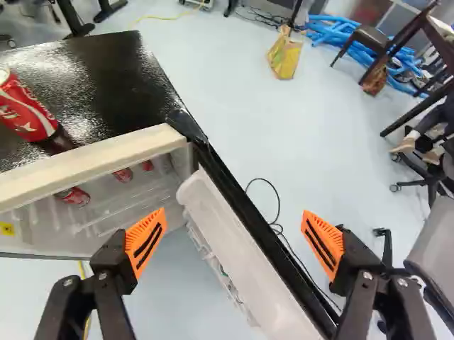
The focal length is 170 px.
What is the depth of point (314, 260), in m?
1.08
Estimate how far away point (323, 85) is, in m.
2.01
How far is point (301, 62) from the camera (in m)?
2.15
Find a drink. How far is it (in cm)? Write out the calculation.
Pixel: (74, 196)
Endpoints: (68, 203), (77, 188)
Size in pixels = sqrt((77 - 68)^2 + (203 - 188)^2) = 17 px
True size ≈ 5.8 cm
Depth = focal length * true size / size in pixels = 170 * 5.8 / 17 = 58.0 cm
